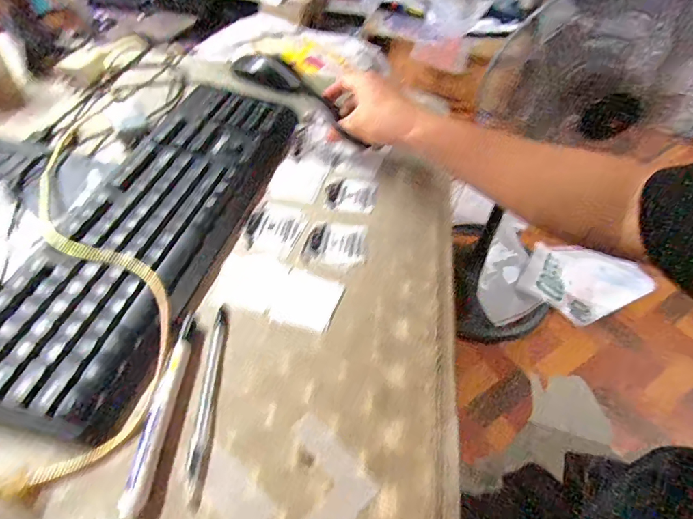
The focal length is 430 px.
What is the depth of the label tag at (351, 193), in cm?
48.0
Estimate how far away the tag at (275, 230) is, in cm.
44.0
